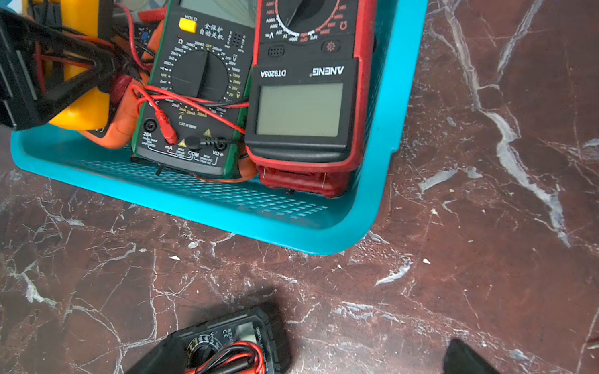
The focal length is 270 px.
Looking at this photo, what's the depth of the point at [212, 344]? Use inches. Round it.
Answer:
10 inches.
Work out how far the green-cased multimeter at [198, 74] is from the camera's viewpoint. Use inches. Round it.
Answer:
9 inches.
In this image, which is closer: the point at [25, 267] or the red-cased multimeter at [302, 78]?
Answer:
The red-cased multimeter at [302, 78].
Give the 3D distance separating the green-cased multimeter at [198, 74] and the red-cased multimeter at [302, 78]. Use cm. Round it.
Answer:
9 centimetres.
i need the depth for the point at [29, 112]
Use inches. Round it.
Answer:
8 inches.
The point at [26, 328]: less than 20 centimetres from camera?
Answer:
No.
